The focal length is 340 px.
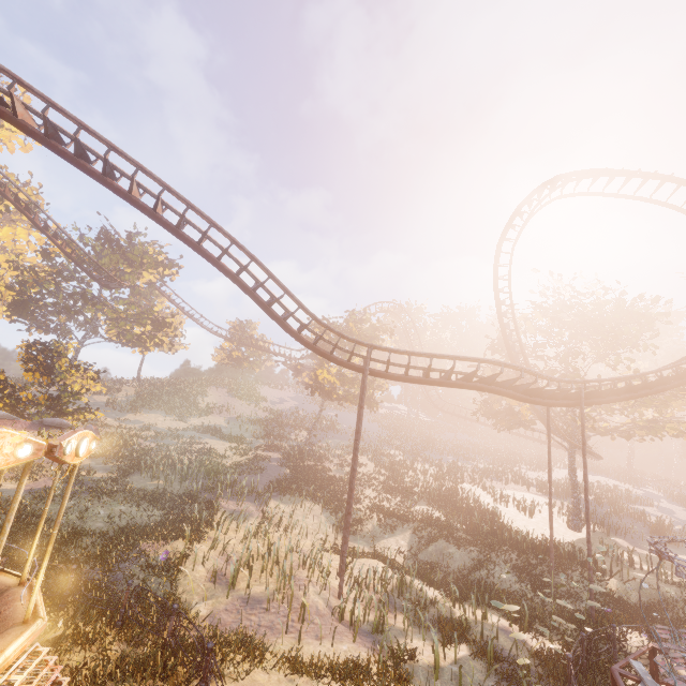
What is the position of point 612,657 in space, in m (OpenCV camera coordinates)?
(9.38, 10.94, 11.93)

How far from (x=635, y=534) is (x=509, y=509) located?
9.08 meters

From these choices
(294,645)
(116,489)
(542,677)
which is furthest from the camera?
(116,489)

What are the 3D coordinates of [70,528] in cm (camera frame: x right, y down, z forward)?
(-1136, 775, 1429)

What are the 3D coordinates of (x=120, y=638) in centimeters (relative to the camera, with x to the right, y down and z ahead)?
(-613, 815, 946)

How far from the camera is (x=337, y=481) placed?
2786cm

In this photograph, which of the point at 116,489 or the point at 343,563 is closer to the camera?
the point at 343,563

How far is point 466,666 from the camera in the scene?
392 inches

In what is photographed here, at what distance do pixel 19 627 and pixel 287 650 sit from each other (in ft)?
20.9

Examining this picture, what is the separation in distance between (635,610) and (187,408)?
4188cm

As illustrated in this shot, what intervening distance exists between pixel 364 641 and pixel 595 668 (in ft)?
24.6

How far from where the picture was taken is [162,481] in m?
21.2

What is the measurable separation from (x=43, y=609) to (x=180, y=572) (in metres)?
5.27

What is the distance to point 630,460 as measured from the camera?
2044 inches

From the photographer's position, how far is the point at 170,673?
25.4 ft

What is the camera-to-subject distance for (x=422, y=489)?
30672 millimetres

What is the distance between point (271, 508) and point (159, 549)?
7.71 m

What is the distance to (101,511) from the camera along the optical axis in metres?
16.1

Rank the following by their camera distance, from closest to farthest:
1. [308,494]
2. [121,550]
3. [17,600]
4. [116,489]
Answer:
[17,600] → [121,550] → [116,489] → [308,494]

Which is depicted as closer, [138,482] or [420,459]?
[138,482]

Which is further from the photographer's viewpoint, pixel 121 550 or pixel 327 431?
pixel 327 431

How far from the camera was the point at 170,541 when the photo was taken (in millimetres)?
13867

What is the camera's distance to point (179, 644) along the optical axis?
330 inches
